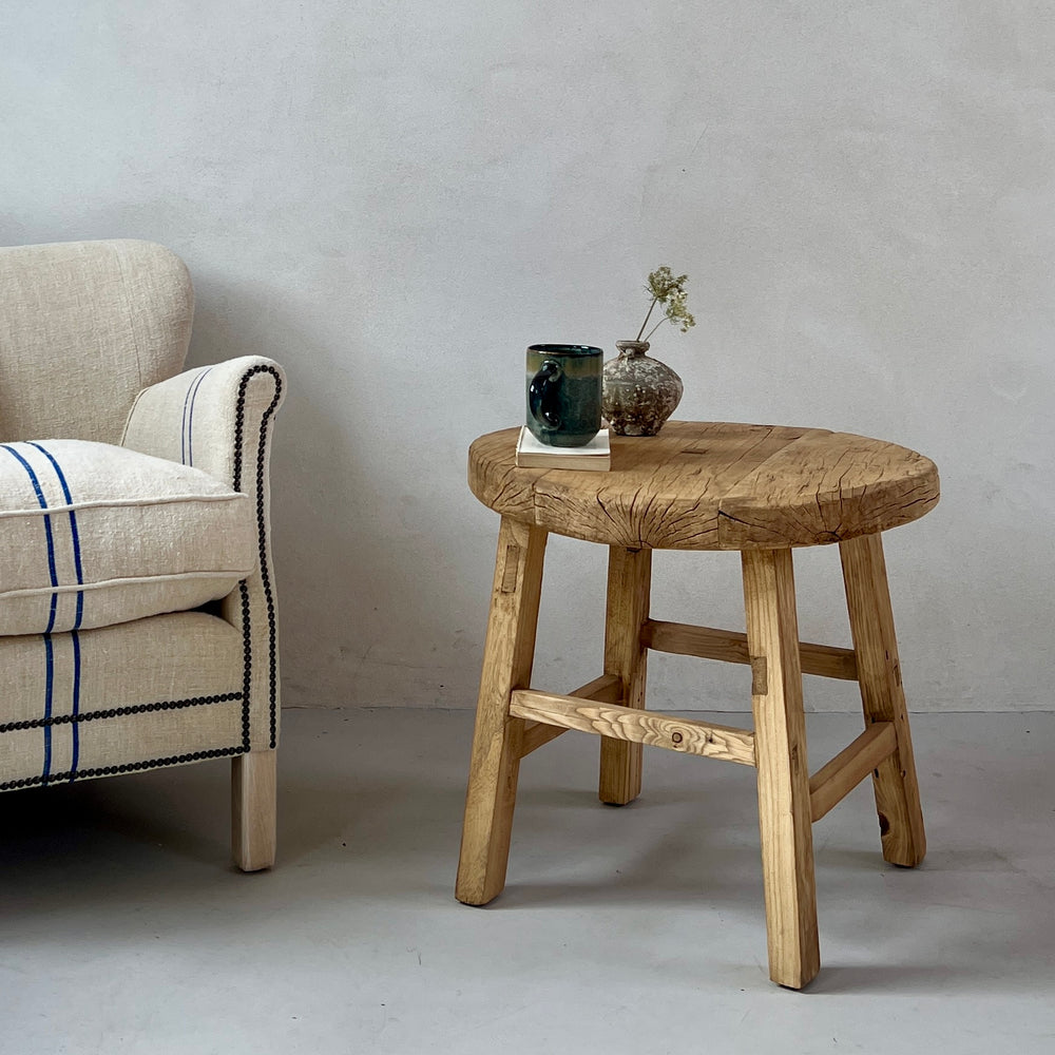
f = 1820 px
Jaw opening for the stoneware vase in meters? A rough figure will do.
around 0.1 m
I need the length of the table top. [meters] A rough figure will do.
around 0.5 m
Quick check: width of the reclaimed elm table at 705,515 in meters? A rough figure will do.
around 0.4 m
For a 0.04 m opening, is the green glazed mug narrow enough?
no
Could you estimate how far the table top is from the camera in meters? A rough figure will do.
around 1.9 m
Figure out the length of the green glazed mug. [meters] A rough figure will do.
around 0.1 m
